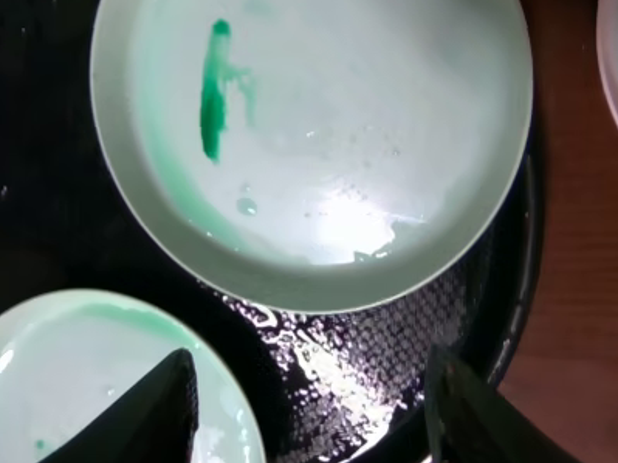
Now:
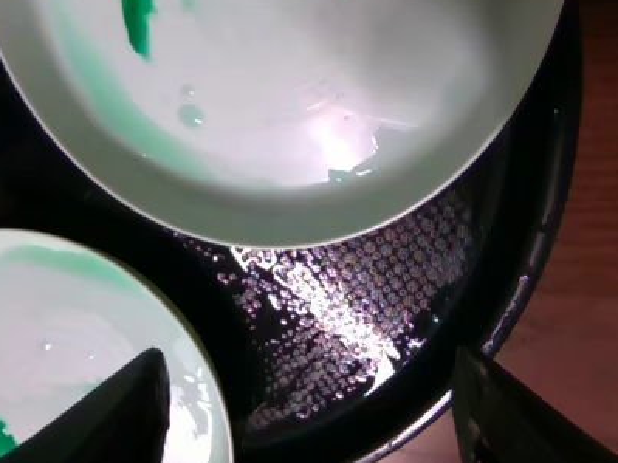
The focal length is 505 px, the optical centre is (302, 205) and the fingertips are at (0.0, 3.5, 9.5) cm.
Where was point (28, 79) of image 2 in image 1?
[122, 173]
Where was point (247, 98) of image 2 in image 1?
[291, 195]
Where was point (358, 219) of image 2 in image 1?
[377, 290]
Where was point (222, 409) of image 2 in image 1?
[260, 447]
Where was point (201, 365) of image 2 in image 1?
[241, 409]
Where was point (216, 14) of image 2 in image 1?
[272, 132]
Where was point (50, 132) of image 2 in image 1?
[135, 213]
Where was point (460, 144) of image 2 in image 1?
[459, 234]
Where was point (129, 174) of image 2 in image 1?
[194, 248]
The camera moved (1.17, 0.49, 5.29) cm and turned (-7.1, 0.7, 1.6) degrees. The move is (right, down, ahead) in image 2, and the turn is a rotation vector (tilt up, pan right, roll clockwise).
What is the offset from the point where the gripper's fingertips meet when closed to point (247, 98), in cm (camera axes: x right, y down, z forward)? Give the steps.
Match in image 1: (291, 195)
Lens distortion: small
Without the rotation = (291, 195) rotated by (7.1, -0.7, -1.6) degrees = (284, 132)
Shift in x = 284 − 247 = 37 px
Pixels from centre = 284 − 302 = -18 px
Depth = (focal length × move right − pixels from centre × move ahead) ÷ shift = (505 × 1.17 − (-18) × 5.29) ÷ 37 = (590.85 − (-95.22)) ÷ 37 = 686.07 ÷ 37 = 18.5 cm
Right of the camera = (x − centre x) × depth ÷ focal length = (247 − 302) × 18.5 ÷ 505 = -2.0 cm
Down from the camera = (y − centre y) × depth ÷ focal length = (98 − 205) × 18.5 ÷ 505 = -3.9 cm
From the fingertips = (right, down, depth) − fingertips = (-2.0, -3.9, 18.5) − (0.0, 3.5, 9.5) = (-2.0, -7.4, 9.0) cm
Between the fingers? no
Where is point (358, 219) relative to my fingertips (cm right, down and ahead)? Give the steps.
Match in image 1: (377, 290)
Lens distortion: small
Without the rotation = (377, 290) rotated by (7.1, -0.7, -1.6) degrees = (371, 225)
Shift in x = 371 − 358 = 13 px
Pixels from centre = 371 − 302 = 69 px
Depth = (focal length × move right − pixels from centre × move ahead) ÷ shift = (505 × 1.17 − 69 × 5.29) ÷ 13 = (590.85 − 365.01) ÷ 13 = 225.84 ÷ 13 = 17.4 cm
Right of the camera = (x − centre x) × depth ÷ focal length = (358 − 302) × 17.4 ÷ 505 = 1.9 cm
Down from the camera = (y − centre y) × depth ÷ focal length = (219 − 205) × 17.4 ÷ 505 = 0.5 cm
From the fingertips = (right, down, depth) − fingertips = (1.9, 0.5, 17.4) − (0.0, 3.5, 9.5) = (1.9, -3.0, 7.9) cm
Between the fingers? no
